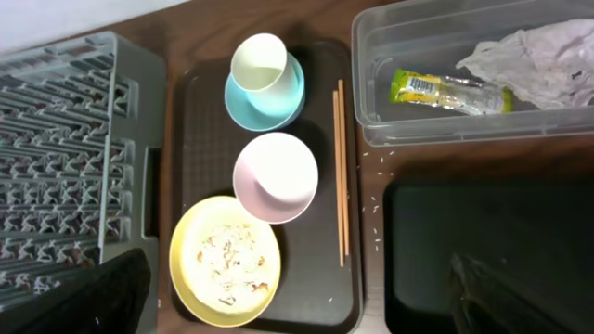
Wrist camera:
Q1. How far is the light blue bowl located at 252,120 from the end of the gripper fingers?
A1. ~0.364m

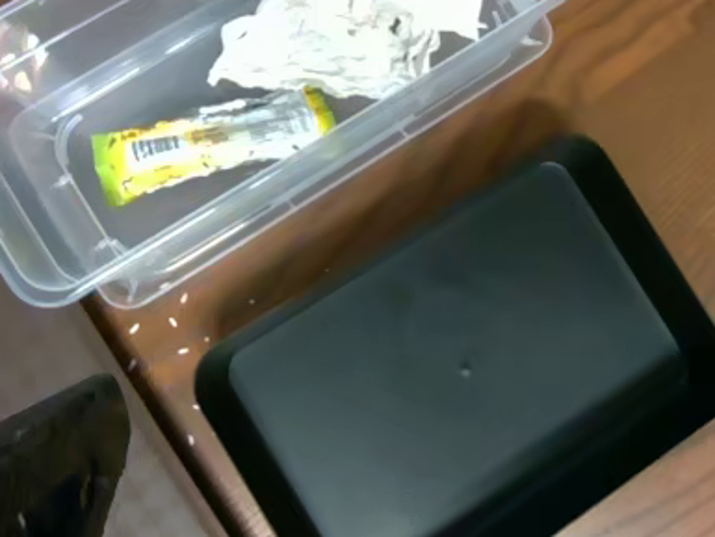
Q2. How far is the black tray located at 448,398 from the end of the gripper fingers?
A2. ~0.287m

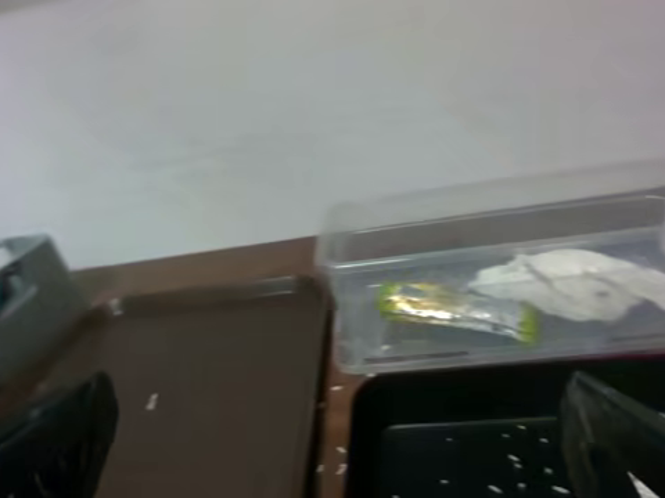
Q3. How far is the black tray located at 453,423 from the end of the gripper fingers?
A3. ~0.248m

